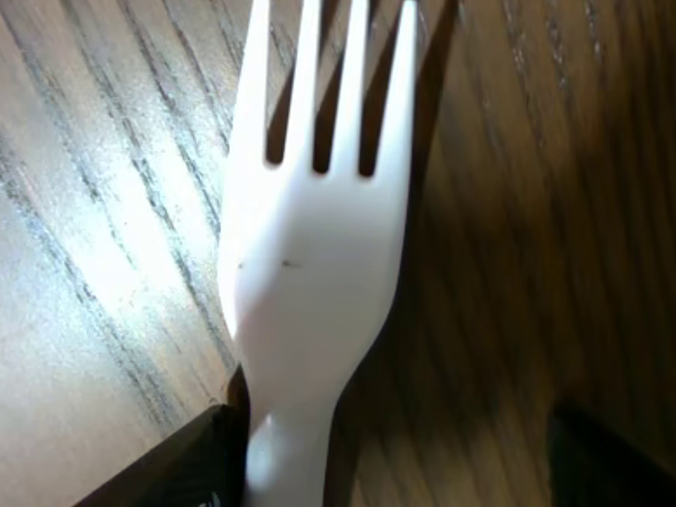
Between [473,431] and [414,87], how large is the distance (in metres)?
0.06

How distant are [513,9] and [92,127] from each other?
58 mm

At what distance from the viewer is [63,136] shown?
8.1cm

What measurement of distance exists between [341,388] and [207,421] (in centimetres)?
2.1

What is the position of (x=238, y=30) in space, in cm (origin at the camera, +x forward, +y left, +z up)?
(7.2, 1.2, 2.8)

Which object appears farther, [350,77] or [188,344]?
[188,344]

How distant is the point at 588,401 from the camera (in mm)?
87

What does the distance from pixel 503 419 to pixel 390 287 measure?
0.03 metres

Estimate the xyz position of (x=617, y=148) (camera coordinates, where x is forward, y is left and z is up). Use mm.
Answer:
(71, -37, 14)

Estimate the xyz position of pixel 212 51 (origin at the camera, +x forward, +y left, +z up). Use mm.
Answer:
(74, 16, 26)

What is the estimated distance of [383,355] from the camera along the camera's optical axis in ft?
0.29

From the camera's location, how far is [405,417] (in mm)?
92

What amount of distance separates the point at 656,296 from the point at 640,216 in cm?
1.3

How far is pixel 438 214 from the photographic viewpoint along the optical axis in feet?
0.26

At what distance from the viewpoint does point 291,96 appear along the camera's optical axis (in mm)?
73

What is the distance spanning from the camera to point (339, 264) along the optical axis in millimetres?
81

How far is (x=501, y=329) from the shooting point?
3.29 inches

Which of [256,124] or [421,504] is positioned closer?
[256,124]

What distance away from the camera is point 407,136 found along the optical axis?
0.240ft

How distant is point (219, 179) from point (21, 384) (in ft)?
0.17
